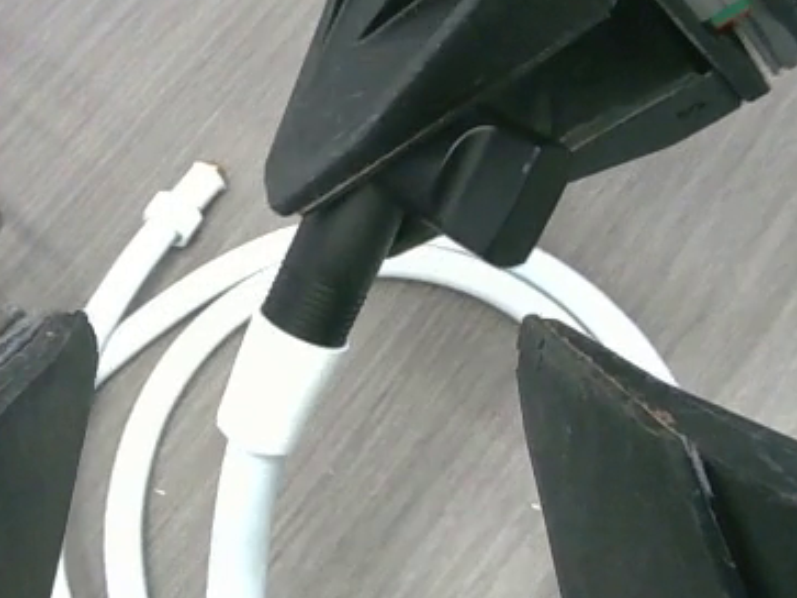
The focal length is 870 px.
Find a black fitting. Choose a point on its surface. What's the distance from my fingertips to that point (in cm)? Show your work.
Where the fingertips would meet: pixel (305, 339), depth ≈ 14.9 cm
Black fitting: pixel (339, 249), depth ≈ 17.5 cm
Forward = object depth - fingertip depth = 17.5 - 14.9 = 2.6 cm
Right of the fingertips ≈ 0.6 cm
Down from the fingertips ≈ -1.5 cm
Total distance = sqrt(forward^2 + right^2 + down^2) = sqrt(2.6^2 + 0.6^2 + (-1.5)^2) = 3.1 cm
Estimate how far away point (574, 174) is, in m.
0.18
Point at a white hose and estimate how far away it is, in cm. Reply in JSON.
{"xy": [227, 289], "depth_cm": 36.3}
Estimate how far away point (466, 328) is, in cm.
33.2
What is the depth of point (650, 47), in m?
0.16
